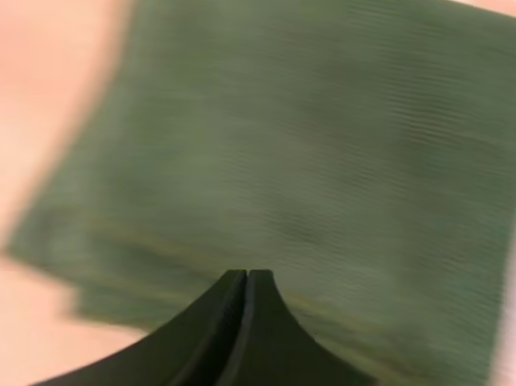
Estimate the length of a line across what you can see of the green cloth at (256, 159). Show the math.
Physical span ~ 21.7 cm
Endpoints: (96, 113), (511, 233)
Span in the image = sqrt((511 - 96)**2 + (233 - 113)**2) = 432 px
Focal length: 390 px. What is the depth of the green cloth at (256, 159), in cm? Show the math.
Depth = focal length * physical span / span in the image = 390 * 21.7 / 432 = 19.6 cm
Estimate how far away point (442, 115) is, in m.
0.186
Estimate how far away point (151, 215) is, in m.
0.193
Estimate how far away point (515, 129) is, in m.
0.181
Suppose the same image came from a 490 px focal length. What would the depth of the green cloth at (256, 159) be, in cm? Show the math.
Depth = focal length * physical span / span in the image = 490 * 21.7 / 432 = 24.6 cm
